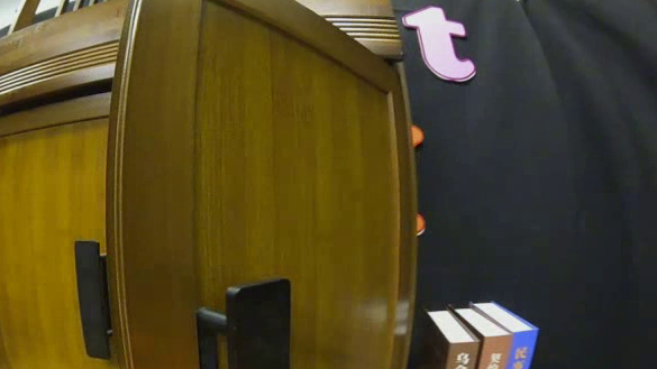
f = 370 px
* **the point at (545, 239) depth value:** 87 cm
* **the point at (422, 308) depth value:** 88 cm
* **range to the point at (358, 105):** 31 cm
* **sensor-to-point at (522, 149) distance:** 92 cm
* **closer one (the point at (461, 273), the point at (147, 199)):** The point at (147, 199)
* **camera-to-point at (167, 243) distance:** 15 cm
* **the point at (522, 149) to the point at (422, 308) dist:** 57 cm
